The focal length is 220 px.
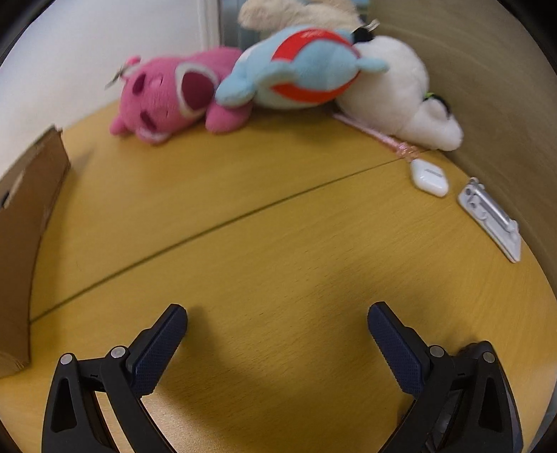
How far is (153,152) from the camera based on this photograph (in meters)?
0.226

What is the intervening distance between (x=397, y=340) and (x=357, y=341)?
0.035m

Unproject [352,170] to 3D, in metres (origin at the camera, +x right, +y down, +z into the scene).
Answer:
(0.071, -0.055, 0.199)

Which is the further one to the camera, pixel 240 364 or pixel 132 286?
pixel 132 286

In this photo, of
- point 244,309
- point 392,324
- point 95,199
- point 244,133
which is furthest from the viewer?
point 244,133

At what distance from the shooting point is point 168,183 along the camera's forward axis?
18.5 cm

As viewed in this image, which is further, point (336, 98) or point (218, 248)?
point (336, 98)

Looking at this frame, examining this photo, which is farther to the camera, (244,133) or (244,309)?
(244,133)

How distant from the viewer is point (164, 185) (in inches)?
7.22

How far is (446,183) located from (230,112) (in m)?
0.253

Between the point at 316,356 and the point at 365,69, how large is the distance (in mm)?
240

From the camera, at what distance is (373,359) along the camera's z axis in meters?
0.094

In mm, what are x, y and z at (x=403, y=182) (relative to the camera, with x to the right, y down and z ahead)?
(126, -46, 193)

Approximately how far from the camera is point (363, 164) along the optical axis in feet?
0.681

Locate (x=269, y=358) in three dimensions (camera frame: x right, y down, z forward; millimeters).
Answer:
(-4, 67, 97)

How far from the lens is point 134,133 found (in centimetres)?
27.4

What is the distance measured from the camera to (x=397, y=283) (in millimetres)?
124

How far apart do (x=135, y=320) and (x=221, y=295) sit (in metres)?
0.059

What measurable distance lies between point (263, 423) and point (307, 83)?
0.778ft

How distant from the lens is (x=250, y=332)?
0.106 metres

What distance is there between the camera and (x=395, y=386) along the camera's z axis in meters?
0.082

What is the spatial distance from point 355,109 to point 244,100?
14.0 centimetres

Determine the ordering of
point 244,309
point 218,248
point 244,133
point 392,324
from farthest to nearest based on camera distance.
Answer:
point 244,133
point 218,248
point 244,309
point 392,324
